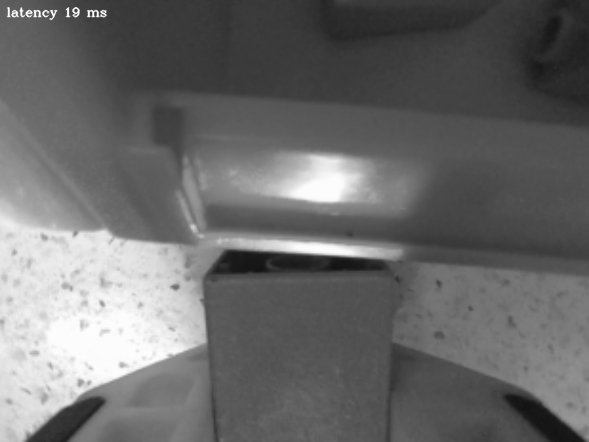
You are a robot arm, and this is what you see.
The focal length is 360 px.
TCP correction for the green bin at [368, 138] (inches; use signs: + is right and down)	+0.3, -2.5
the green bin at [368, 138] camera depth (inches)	1.5
